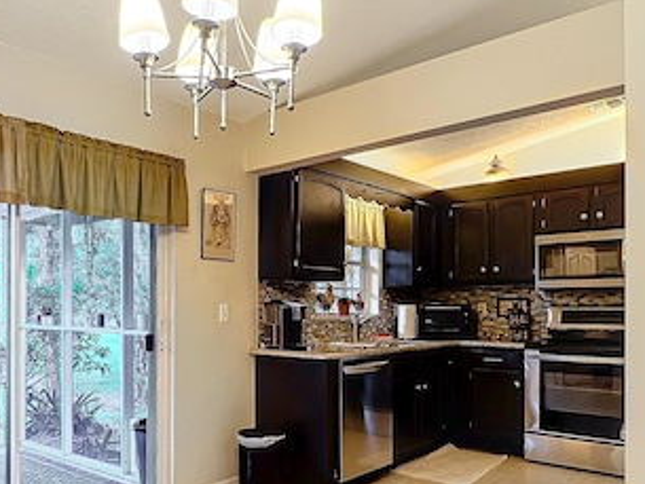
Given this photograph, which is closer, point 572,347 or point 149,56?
point 149,56

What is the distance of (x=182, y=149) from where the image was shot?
3749 millimetres

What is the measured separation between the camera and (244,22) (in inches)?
123

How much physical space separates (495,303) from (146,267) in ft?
11.8

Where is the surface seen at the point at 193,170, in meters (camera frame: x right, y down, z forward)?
(-0.88, -0.47, 3.81)

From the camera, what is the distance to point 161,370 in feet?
11.6

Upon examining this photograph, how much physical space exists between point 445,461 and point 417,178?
286 centimetres

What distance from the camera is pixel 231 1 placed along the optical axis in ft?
5.49

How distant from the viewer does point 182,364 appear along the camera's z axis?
11.8 ft

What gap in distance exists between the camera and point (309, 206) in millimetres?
4237

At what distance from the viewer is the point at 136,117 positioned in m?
3.50

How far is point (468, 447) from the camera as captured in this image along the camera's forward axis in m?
5.21

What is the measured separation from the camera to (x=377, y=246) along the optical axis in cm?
516

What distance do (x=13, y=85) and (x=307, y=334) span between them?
281 cm

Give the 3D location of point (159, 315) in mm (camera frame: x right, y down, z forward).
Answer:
(-1071, 488, 3583)

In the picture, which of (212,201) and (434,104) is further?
(212,201)

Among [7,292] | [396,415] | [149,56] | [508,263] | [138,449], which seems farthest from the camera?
[508,263]

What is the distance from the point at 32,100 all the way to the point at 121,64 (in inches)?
21.2

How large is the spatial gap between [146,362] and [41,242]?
1327 mm

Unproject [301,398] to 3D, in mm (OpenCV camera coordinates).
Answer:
(-162, 1080, 3839)

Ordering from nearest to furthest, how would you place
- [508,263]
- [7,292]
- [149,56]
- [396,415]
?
[149,56] → [7,292] → [396,415] → [508,263]

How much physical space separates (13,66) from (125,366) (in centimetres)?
208

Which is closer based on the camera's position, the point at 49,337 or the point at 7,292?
the point at 7,292
